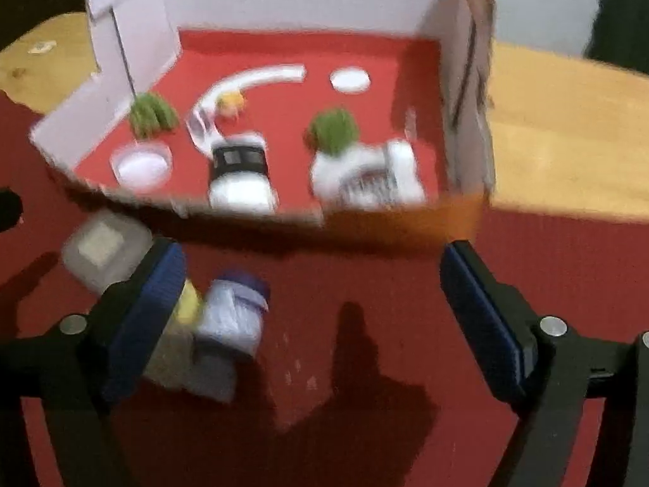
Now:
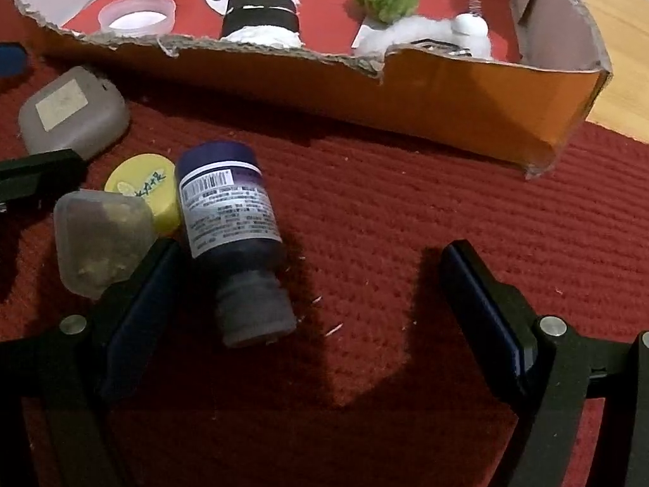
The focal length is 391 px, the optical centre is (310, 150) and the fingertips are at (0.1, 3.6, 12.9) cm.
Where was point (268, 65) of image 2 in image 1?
[253, 222]
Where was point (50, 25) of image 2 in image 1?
[83, 182]
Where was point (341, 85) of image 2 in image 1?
[302, 229]
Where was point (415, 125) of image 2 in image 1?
[362, 240]
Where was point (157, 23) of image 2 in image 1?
[159, 169]
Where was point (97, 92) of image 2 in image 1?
[125, 233]
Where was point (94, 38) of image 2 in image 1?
[119, 197]
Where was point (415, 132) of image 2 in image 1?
[363, 243]
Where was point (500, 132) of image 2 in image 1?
[426, 239]
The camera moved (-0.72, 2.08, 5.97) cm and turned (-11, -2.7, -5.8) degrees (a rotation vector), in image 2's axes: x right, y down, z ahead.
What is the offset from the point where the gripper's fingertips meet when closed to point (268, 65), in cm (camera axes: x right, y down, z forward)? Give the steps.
Same point in image 1: (253, 222)
Lens distortion: small
Corrected for the turn = (253, 222) rotated by (11, 2.7, 5.8) degrees = (269, 141)
Parallax in y = 141 - 65 = 76 px
Pixels from centre = 141 - 150 = -9 px
Depth = (focal length * move down - pixels from centre * move ahead) / parallax = (391 * 2.08 - (-9) * 5.97) / 76 = (813.28 - (-53.73)) / 76 = 867.01 / 76 = 11.4 cm
Right of the camera = (x - centre x) * depth / focal length = (268 - 310) * 11.4 / 391 = -1.2 cm
Down from the camera = (y - centre y) * depth / focal length = (65 - 150) * 11.4 / 391 = -2.5 cm
Offset = (right, down, depth) - fingertips = (-1.2, -2.5, 11.4) - (0.1, 3.6, 12.9) = (-1.3, -6.1, -1.5) cm
Would closing now pinch that exact spot? no
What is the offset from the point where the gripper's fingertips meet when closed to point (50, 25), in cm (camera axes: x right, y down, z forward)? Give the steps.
Same point in image 1: (83, 182)
Lens distortion: too large to triangulate
Depth ~ 13.2 cm
Right of the camera ~ -10.9 cm
Down from the camera ~ -5.3 cm
Offset = (right, down, depth) - fingertips = (-10.9, -5.3, 13.2) - (0.1, 3.6, 12.9) = (-11.0, -8.9, 0.3) cm
Would closing now pinch that exact spot? no
